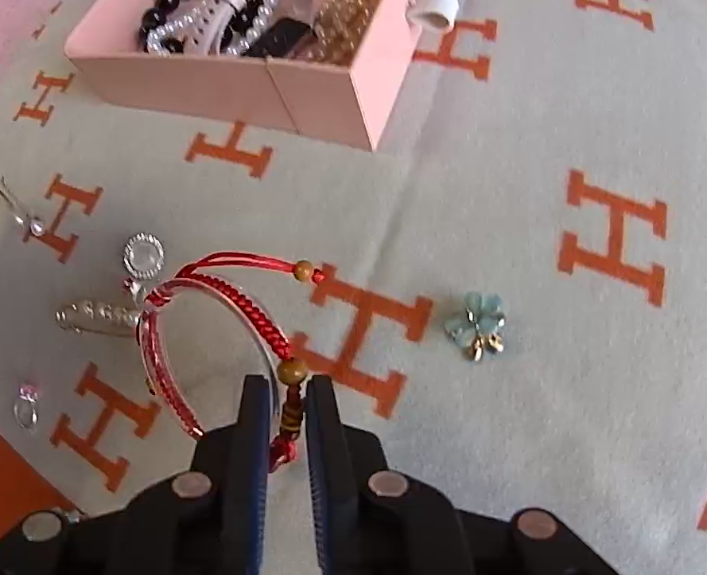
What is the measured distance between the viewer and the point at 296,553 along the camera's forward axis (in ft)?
0.509

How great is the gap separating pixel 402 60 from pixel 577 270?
0.383 ft

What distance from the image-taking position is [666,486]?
138mm

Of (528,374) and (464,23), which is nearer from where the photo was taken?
(528,374)

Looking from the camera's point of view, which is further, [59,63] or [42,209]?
[59,63]

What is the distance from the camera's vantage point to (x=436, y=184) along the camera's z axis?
0.191m

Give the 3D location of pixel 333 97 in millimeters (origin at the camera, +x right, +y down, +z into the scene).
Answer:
(-6, -71, 173)

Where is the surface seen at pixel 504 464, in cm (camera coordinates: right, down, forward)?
(5.3, 6.0, 15.3)

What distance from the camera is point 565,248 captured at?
0.173m

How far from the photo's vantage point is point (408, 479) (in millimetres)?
83

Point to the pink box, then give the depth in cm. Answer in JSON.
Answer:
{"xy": [236, 88], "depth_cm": 19.0}

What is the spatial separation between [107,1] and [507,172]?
0.239 meters

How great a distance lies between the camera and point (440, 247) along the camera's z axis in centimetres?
18.2

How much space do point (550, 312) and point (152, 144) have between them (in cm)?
20.3

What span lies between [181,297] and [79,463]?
0.295 ft

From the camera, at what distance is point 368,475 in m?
0.085

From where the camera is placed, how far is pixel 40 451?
0.185m

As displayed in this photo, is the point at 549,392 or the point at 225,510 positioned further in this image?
the point at 549,392

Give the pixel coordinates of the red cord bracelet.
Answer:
(204, 318)
